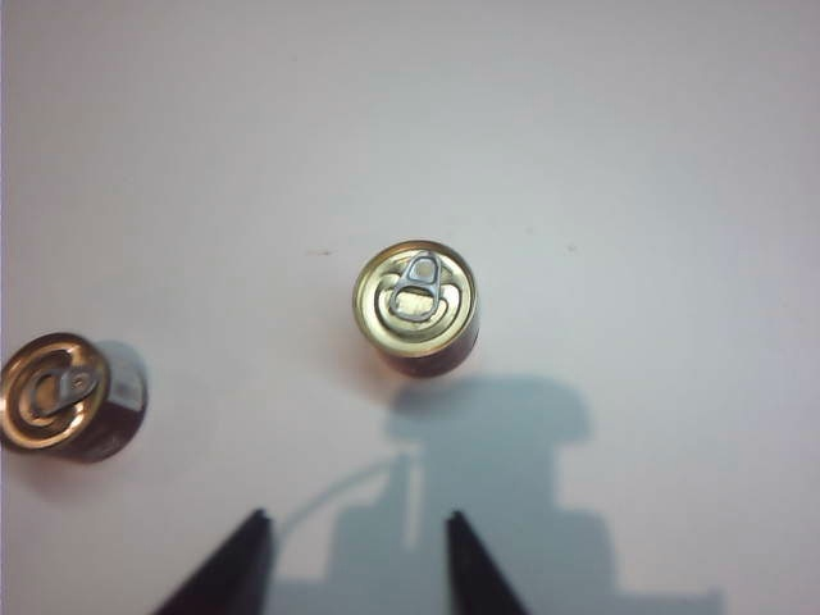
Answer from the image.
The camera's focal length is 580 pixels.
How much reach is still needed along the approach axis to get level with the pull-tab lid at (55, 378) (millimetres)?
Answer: Only counting the approach direction, the pull-tab lid at (55, 378) is forward of the fingertip plane by 141 millimetres.
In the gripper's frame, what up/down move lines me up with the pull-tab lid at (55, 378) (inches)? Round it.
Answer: In the gripper's frame, the vertical correction needed to align with the pull-tab lid at (55, 378) is 3 inches down.
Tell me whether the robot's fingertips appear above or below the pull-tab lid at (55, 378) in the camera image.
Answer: The robot's fingertips appear below the pull-tab lid at (55, 378) in the camera image.
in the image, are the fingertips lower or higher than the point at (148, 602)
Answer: The fingertips are higher in the image.
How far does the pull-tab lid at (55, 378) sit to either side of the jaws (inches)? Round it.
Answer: The sideways correction needed to align the end effector with the pull-tab lid at (55, 378) is 6 inches to the left.
